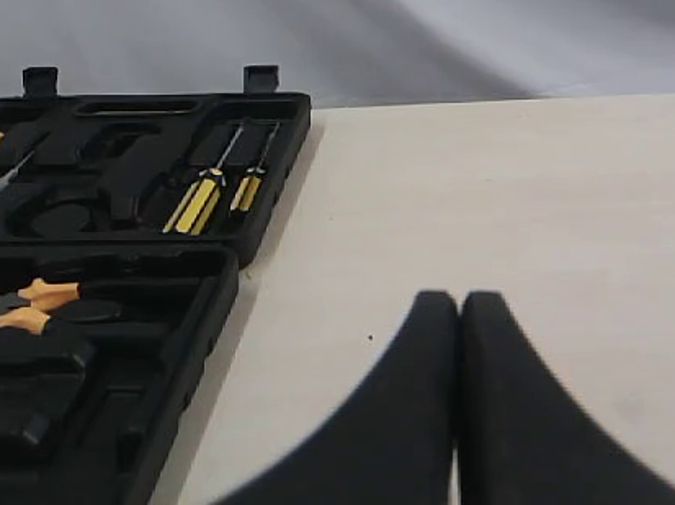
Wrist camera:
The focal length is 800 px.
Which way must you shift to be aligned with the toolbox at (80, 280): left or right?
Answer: left
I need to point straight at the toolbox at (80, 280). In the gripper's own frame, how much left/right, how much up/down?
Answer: 0.203 meters to the left / 0.160 meters down
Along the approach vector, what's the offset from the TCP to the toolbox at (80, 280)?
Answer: 0.311 meters
